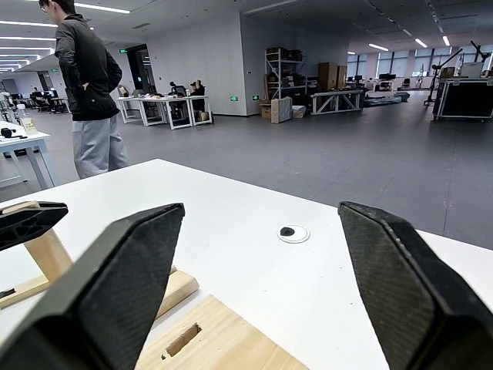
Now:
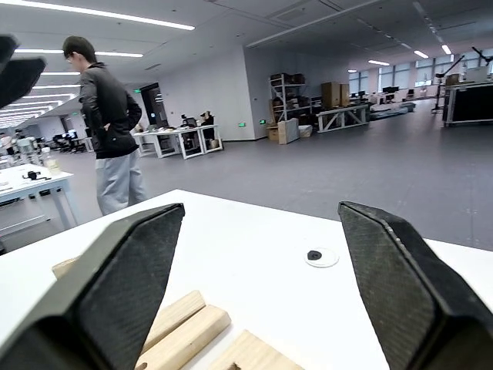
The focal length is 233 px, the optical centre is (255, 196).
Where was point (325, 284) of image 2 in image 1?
[293, 258]
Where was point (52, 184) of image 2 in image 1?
[28, 144]
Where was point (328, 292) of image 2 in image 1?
[295, 265]
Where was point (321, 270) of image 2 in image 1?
[292, 245]
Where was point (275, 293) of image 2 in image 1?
[245, 263]
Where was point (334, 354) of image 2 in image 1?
[292, 320]
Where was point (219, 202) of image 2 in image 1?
[201, 175]
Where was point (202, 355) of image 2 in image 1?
[168, 317]
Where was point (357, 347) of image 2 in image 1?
[315, 315]
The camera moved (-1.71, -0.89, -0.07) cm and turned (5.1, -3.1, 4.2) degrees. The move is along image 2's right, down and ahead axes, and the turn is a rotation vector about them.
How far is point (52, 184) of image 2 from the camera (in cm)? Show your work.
In image 1: (28, 144)
Lens distortion: small
With the camera's turn undone = (28, 144) rotated by (-5.1, 3.1, -4.2) degrees = (52, 183)
Shift in y = 183 − 184 = -1 px, too small to triangulate
Depth by eye ≈ 138.4 cm
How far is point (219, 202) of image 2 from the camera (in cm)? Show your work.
In image 1: (201, 175)
Lens distortion: small
With the camera's turn undone = (201, 175) rotated by (-5.1, 3.1, -4.2) degrees = (214, 199)
Shift in x = 214 − 219 = -5 px, too small to triangulate
Depth by eye ≈ 74.3 cm
